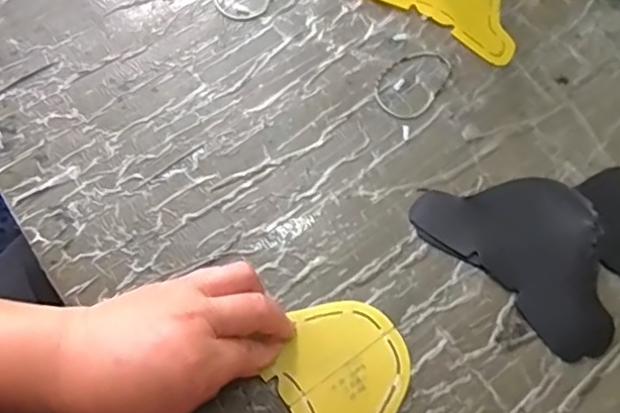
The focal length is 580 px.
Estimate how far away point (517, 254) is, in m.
0.399
